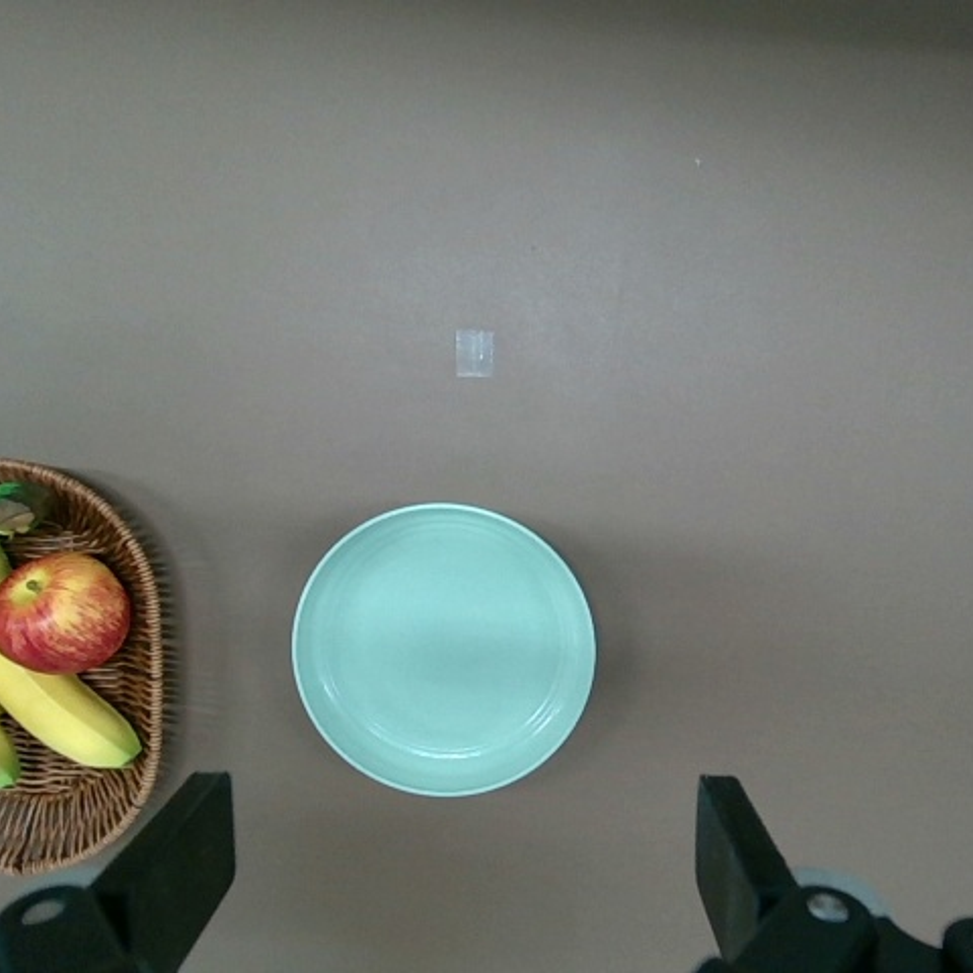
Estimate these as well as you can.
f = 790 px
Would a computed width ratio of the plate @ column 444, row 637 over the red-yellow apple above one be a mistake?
no
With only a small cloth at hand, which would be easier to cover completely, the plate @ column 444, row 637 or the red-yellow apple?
the red-yellow apple
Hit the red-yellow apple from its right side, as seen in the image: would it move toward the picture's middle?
no
